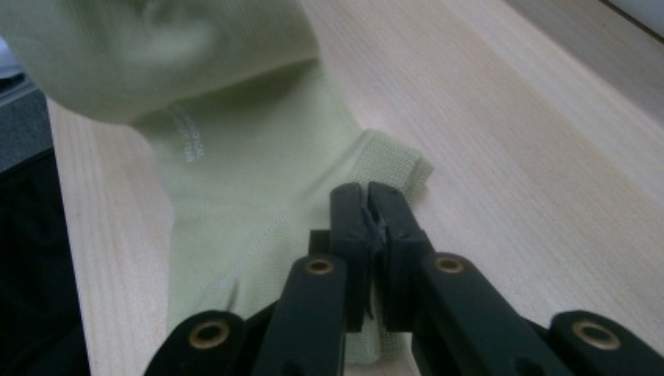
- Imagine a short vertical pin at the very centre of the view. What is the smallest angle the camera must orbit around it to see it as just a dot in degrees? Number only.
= 25
